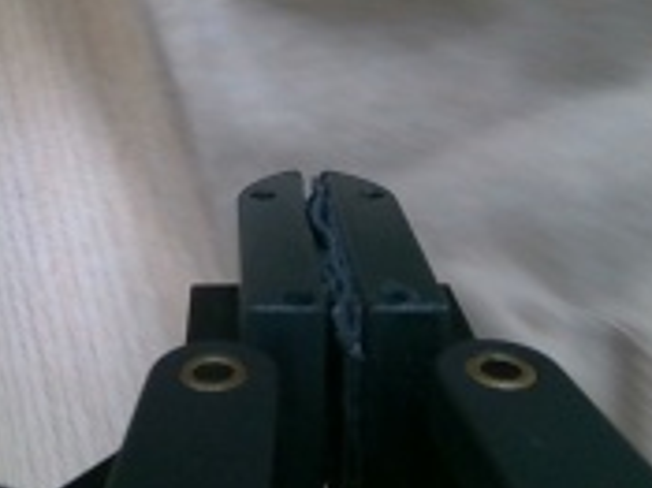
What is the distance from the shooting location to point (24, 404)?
0.409 ft

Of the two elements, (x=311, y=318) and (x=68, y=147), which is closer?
(x=311, y=318)

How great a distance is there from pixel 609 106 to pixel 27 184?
0.321ft

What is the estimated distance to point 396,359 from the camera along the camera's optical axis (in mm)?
65

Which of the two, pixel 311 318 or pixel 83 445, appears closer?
pixel 311 318

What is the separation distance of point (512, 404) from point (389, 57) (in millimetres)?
90

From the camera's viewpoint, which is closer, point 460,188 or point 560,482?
point 560,482

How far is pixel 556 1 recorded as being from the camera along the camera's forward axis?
0.138m

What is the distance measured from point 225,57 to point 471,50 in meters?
0.042

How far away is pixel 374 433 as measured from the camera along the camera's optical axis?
6.7 centimetres

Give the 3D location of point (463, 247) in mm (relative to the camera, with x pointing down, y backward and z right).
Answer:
(0, -129, 21)

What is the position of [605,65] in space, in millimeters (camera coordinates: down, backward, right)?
(-30, -137, 46)

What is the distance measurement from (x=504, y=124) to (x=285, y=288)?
0.256ft

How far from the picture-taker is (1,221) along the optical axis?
13.3cm

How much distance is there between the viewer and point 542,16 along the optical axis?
138mm

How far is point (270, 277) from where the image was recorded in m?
0.071

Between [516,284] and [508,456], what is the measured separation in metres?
0.076

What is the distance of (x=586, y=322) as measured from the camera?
0.126 m

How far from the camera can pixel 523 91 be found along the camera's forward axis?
137 mm

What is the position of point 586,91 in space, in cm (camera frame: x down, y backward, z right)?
(-2.5, -13.6, 4.2)

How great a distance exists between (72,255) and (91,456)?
0.032 metres
